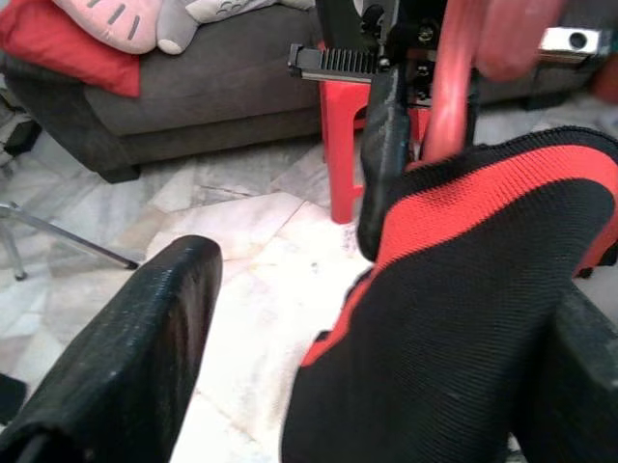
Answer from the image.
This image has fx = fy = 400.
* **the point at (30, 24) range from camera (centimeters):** 98.8
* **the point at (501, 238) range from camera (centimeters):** 6.9
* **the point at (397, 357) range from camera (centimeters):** 7.3
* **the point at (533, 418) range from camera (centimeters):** 6.7
